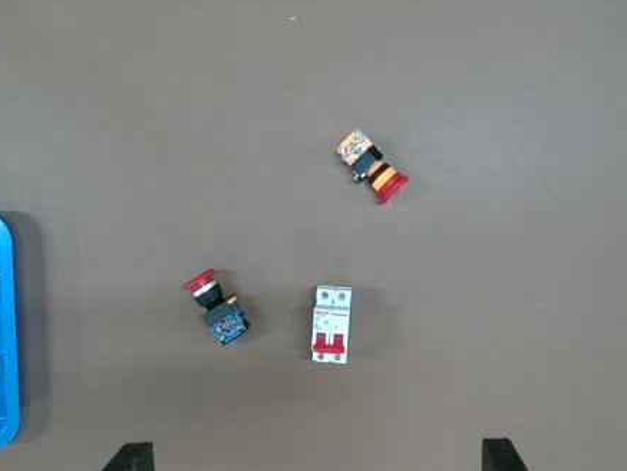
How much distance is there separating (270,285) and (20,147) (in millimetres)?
316

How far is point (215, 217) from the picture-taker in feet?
2.035

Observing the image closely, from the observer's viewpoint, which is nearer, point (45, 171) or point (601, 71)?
point (601, 71)

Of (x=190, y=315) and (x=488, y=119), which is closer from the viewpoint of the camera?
(x=488, y=119)

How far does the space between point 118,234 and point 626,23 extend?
59.6 cm

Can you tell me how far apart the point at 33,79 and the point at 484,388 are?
23.71 inches

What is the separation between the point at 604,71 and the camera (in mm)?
574

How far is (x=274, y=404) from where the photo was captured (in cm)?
62.4

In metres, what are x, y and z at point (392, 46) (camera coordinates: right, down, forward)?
(0.085, -0.202, 0.594)

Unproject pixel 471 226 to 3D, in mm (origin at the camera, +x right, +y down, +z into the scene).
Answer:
(172, -10, 595)

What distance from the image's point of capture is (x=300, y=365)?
2.032 feet

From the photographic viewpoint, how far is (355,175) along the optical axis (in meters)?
0.604

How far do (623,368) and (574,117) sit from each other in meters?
0.282

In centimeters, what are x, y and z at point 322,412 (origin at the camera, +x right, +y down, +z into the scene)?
(1.0, 19.9, 62.0)

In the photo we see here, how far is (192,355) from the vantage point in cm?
63.0

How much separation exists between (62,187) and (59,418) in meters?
0.263

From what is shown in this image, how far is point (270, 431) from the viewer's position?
0.626m

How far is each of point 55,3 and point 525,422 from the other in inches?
27.30

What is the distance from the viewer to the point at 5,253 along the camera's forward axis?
61.2 centimetres

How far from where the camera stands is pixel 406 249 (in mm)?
603

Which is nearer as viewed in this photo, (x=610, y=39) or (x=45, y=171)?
(x=610, y=39)
